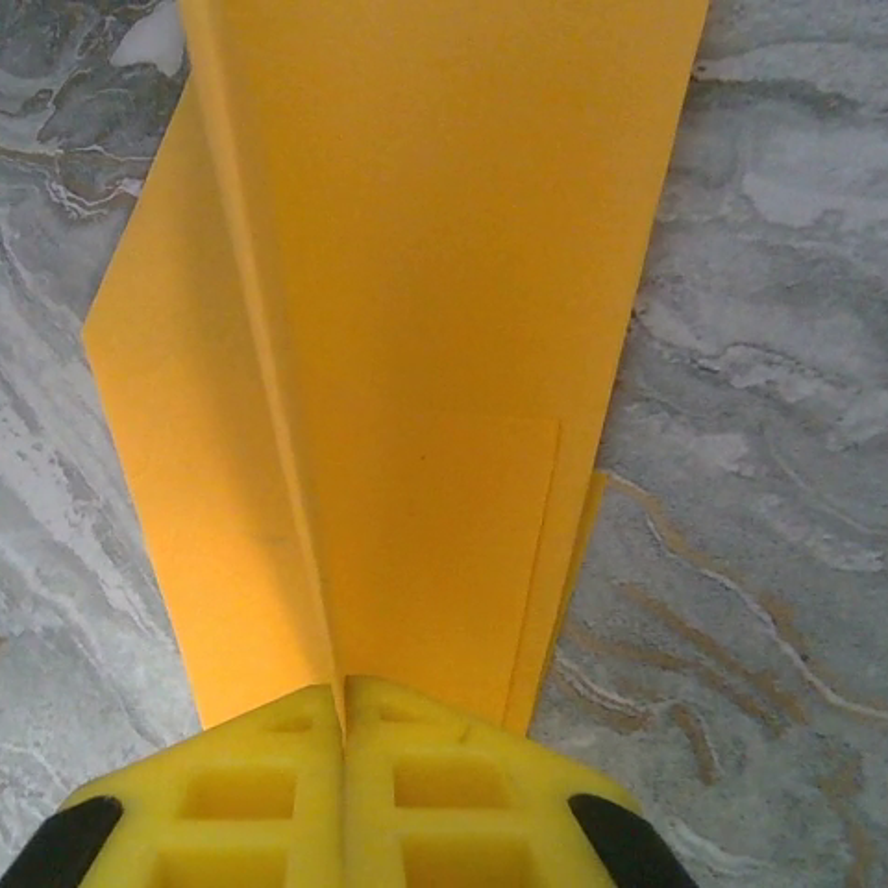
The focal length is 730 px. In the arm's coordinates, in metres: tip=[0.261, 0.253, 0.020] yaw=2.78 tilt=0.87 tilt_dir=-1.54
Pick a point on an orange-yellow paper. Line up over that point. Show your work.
Orange-yellow paper: pixel (435, 174)
Where the gripper would land: (362, 717)
Gap right in the image ≈ 0.019 m
Gap up in the image ≈ 0.077 m
Image right, in the arm's axes = (cos(yaw), sin(yaw)) = (cos(2.78), sin(2.78)) = (-0.935, 0.354)
Image up, in the arm's axes = (-sin(yaw), cos(yaw)) = (-0.354, -0.935)
Move = gap right * image right + gap up * image up = 0.019 * (-0.935, 0.354) + 0.077 * (-0.354, -0.935) = (-0.045, -0.065) m
Goal = tip + move = (0.261, 0.253) + (-0.045, -0.065) = (0.216, 0.188) m
Distance to move = sqrt((-0.045)^2 + (-0.065)^2) = 0.079 m
Lined up already (within 0.02 m)? 0.079 >= 0.02, so no
